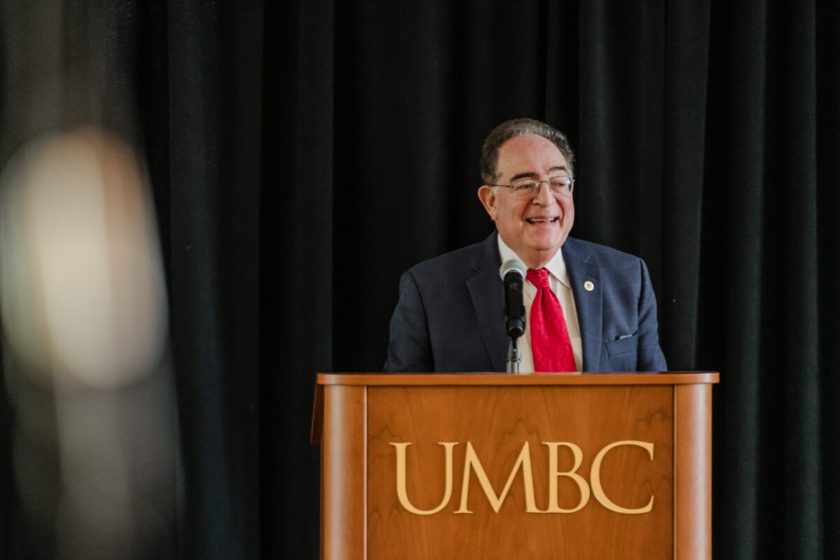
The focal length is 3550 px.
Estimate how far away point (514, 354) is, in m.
6.107
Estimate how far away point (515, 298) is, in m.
6.080
